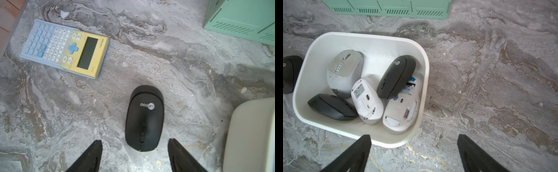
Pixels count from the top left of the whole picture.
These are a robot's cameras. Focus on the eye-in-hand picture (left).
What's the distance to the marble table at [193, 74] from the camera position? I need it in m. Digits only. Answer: 0.176
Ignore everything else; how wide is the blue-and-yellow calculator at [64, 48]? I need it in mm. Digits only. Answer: 80
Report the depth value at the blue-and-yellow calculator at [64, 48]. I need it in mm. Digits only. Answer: 182
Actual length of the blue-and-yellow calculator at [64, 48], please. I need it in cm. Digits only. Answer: 15.8
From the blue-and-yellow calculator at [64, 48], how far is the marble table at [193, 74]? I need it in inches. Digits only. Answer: 9.7
